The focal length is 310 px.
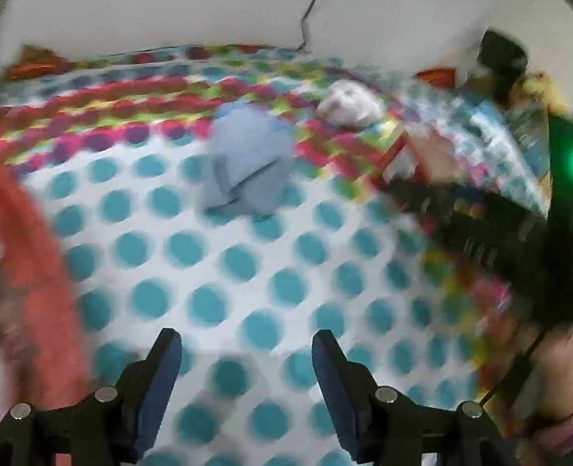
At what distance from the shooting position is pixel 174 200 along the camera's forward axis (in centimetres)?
19.3

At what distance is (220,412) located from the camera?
141 millimetres

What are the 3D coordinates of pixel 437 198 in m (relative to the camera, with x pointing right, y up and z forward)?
(0.102, 0.024, 0.186)

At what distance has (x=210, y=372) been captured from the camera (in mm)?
150

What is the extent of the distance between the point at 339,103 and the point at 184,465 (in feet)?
0.96

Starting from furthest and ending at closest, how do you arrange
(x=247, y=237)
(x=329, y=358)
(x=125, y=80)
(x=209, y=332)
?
(x=125, y=80) > (x=247, y=237) > (x=209, y=332) > (x=329, y=358)

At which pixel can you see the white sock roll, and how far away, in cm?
[347,104], 25.6 cm

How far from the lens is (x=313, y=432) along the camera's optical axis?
14.9 cm

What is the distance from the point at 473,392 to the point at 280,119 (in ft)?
0.94

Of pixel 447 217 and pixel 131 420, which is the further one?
pixel 447 217

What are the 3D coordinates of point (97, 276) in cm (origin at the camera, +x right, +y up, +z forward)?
(-11.1, -2.5, 15.4)

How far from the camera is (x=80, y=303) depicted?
0.14m

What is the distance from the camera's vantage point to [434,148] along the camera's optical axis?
216 millimetres

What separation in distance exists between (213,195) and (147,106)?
12.0 cm

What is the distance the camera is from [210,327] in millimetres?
162

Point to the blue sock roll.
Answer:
[245, 169]

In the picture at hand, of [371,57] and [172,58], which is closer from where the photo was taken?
[172,58]

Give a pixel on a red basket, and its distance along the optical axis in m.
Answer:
[47, 237], 0.119 m

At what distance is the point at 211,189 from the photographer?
18.7cm

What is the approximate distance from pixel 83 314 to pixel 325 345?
13.4 cm
